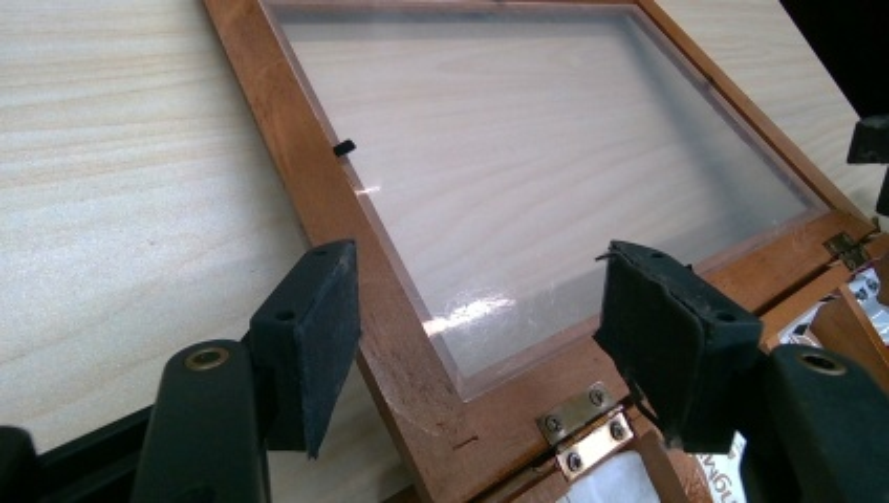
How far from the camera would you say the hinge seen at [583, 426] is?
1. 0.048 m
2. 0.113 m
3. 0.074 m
2

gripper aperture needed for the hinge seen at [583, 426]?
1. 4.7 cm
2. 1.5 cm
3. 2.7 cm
2

